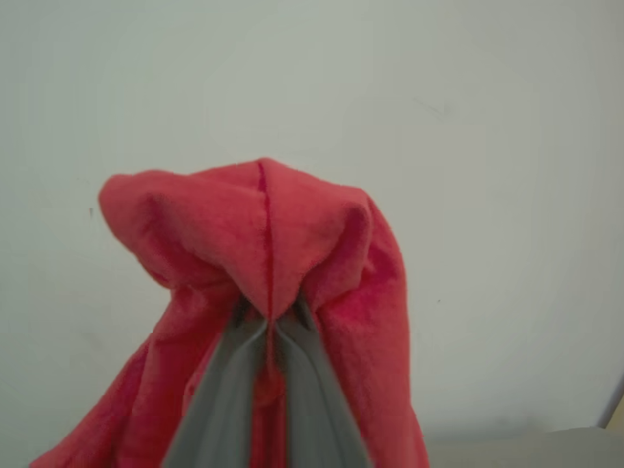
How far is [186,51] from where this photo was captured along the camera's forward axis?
13.02 inches

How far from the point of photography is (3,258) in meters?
0.297

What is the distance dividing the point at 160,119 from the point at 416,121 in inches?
12.75

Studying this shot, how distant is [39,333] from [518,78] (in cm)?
71.5

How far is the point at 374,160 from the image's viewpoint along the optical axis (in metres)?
0.435

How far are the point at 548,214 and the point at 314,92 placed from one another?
454mm

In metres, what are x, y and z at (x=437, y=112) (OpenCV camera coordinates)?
(0.165, -0.163, 0.455)

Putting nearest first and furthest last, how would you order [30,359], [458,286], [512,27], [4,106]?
[4,106], [30,359], [512,27], [458,286]

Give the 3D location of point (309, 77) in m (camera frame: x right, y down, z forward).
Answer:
(-0.005, -0.182, 0.381)

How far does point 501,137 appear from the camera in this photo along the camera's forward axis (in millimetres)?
500

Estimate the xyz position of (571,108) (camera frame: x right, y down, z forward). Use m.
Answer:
(0.399, -0.193, 0.529)

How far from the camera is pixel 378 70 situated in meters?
0.404

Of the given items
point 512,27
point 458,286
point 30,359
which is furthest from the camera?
point 458,286

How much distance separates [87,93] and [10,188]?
0.421ft

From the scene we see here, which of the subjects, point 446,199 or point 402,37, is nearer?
point 402,37

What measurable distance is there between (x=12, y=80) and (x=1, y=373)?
332 mm

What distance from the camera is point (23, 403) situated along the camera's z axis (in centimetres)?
32.8

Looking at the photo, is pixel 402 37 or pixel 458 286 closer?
pixel 402 37

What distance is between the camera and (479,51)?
16.95 inches

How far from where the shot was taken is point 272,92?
370mm

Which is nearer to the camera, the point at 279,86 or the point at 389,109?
the point at 279,86

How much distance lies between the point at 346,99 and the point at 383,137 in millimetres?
71

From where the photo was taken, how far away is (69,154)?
1.005 feet
